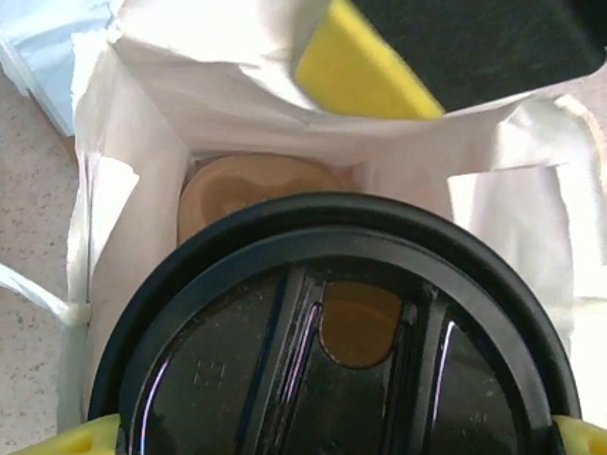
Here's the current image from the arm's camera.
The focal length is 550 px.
For the takeout coffee near [332, 437] versus the point at [81, 124], the deeper object is the point at [81, 124].
Measured from the camera, the point at [240, 360] is 9 cm away.
Between the point at [550, 413] and the point at [536, 111], the one lying at greater depth is the point at [536, 111].
Measured from the camera, the farther of the point at [261, 6] and the point at [189, 451] is the point at [261, 6].
In camera coordinates, the point at [119, 12] has a depth of 13 cm.
The takeout coffee near [332, 437] lies at a distance from the point at [119, 12] of about 11 cm.
The point at [536, 111] and the point at [189, 451] are 12 cm apart.
The vector from the point at [240, 360] to the point at [81, 124] has a length of 7 cm.
